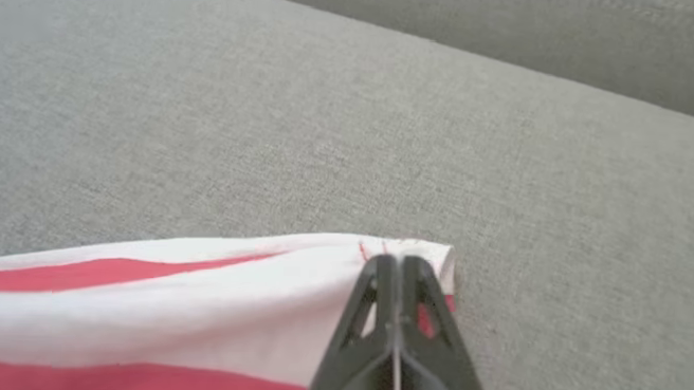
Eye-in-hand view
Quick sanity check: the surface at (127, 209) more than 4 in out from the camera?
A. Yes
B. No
A
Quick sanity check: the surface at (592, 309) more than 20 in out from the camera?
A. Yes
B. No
B
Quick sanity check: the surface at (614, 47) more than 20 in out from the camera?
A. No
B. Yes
A
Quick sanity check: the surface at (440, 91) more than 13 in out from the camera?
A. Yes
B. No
B
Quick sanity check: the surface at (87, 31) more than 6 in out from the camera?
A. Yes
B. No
A
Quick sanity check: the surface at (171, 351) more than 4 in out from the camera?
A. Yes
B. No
A
